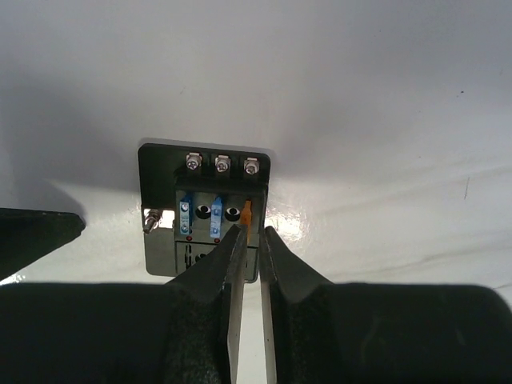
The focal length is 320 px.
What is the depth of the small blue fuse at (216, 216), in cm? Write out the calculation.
Actual size ≈ 2.1 cm
Edges: (216, 198), (216, 238)
Size in pixels = 238 - 198 = 40 px
Depth = focal length * actual size / size in pixels = 320 * 2.1 / 40 = 16.8 cm
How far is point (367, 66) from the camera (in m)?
0.15
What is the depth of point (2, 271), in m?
0.17
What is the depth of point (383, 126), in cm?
16.5
